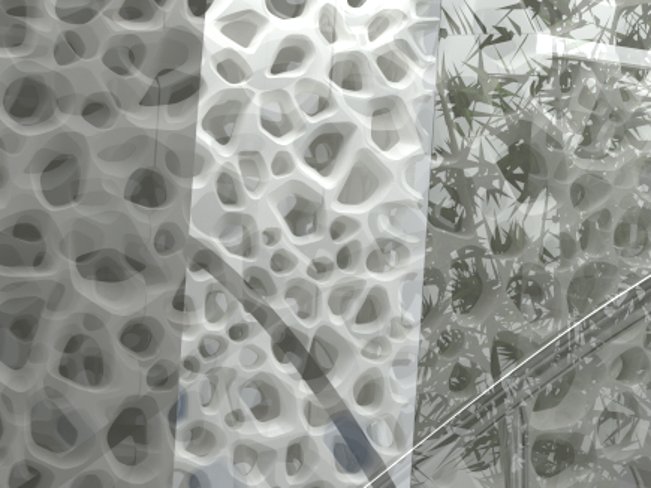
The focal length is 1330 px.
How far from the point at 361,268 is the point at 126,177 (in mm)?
208

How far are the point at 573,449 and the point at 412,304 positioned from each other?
20cm

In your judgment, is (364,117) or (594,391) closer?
(364,117)

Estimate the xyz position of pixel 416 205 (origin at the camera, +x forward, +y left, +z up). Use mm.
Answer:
(1110, -75, 31)

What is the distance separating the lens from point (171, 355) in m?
1.02

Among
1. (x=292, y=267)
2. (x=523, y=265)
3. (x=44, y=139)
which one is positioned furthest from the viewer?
(x=523, y=265)

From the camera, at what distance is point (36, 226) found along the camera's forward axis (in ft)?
3.24

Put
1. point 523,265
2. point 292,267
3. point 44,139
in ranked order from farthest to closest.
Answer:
point 523,265
point 292,267
point 44,139

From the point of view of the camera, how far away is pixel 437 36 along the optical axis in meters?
1.13

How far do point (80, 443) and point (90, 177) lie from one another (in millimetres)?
203

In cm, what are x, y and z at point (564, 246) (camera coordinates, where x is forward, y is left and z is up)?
(116, -21, 0)

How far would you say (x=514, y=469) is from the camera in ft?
3.72

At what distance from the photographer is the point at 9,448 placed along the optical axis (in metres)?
0.97

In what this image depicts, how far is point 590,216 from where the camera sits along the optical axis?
1.17 m

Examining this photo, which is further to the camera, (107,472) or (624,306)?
(624,306)

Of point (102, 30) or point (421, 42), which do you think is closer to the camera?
point (102, 30)

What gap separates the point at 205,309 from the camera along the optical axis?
1.04 m

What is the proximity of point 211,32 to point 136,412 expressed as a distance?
0.30 meters

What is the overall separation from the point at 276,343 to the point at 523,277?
9.1 inches

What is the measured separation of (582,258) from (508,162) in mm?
109

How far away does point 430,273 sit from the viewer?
111 centimetres

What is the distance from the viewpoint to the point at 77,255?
3.28 ft

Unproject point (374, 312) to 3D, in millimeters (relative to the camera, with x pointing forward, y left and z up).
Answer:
(1092, -40, -56)
